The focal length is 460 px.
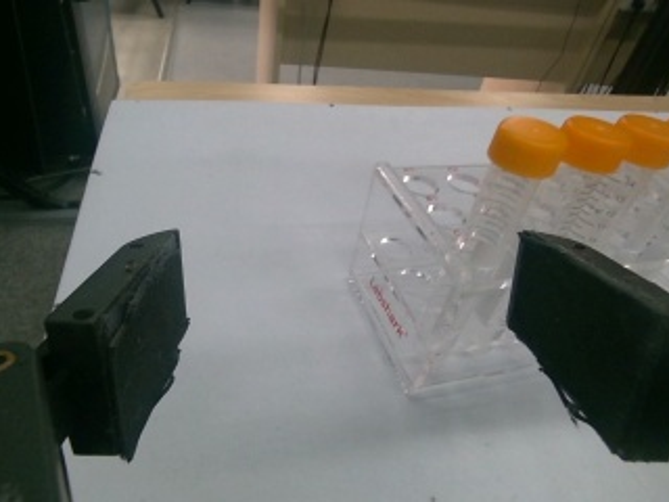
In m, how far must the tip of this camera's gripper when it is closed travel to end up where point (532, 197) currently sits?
0.077

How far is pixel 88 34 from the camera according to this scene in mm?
1295

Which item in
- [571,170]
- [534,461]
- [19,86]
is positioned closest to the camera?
[571,170]

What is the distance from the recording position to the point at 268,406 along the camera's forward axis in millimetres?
190

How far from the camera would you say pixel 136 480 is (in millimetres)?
158

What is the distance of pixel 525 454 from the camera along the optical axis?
0.194 metres

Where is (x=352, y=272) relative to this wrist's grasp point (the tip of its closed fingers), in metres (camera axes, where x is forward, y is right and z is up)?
(0.141, 0.008, -0.010)

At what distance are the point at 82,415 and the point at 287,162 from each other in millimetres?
297

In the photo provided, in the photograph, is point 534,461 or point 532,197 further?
point 534,461

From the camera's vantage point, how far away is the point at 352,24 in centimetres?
150.1

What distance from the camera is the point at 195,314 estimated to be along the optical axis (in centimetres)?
22.1

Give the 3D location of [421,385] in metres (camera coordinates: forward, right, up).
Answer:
(0.204, 0.038, -0.060)

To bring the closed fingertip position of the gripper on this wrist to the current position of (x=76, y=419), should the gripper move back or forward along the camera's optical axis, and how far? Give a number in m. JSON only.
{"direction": "back", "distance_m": 0.048}

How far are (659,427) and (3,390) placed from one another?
9.3cm

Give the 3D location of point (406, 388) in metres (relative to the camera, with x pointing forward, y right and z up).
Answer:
(0.206, 0.032, -0.062)

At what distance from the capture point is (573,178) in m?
0.154

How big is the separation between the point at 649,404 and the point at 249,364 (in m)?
0.160

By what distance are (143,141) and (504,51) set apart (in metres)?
1.638

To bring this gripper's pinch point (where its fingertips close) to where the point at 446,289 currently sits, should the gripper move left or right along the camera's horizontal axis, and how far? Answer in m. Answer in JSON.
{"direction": "right", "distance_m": 0.039}

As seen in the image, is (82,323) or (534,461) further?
(534,461)

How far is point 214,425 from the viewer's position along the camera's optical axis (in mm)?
179

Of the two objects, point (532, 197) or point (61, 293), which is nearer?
point (532, 197)

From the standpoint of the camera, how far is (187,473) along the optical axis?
16.3 centimetres

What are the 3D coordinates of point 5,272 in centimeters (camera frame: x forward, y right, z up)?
(106.0, -81.6, -5.5)

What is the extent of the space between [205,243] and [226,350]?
0.078 m

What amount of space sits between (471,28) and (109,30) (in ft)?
4.411

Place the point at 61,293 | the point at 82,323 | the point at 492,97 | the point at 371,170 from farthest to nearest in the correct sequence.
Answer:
the point at 492,97
the point at 371,170
the point at 61,293
the point at 82,323
